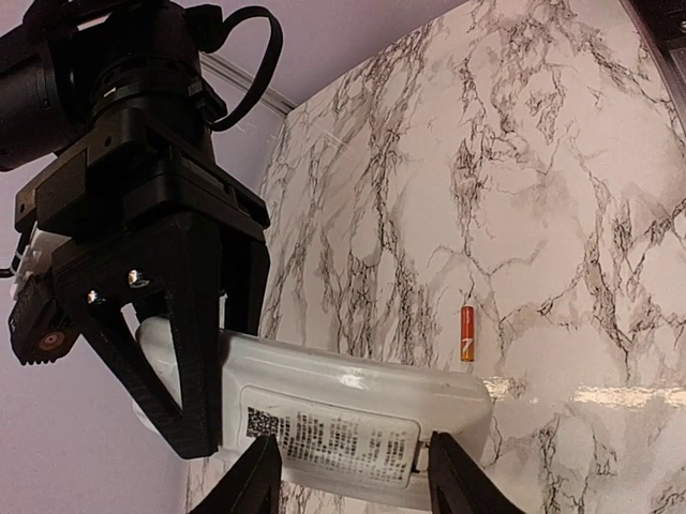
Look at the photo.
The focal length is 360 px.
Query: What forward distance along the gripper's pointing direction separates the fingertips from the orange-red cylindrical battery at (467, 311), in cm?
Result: The orange-red cylindrical battery at (467, 311) is 17.3 cm ahead.
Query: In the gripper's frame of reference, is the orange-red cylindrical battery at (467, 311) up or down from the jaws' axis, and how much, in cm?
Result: The TCP, moving up or down in the end effector's frame to center on the orange-red cylindrical battery at (467, 311), needs to go 5.9 cm down.
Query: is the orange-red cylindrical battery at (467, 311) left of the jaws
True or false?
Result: False
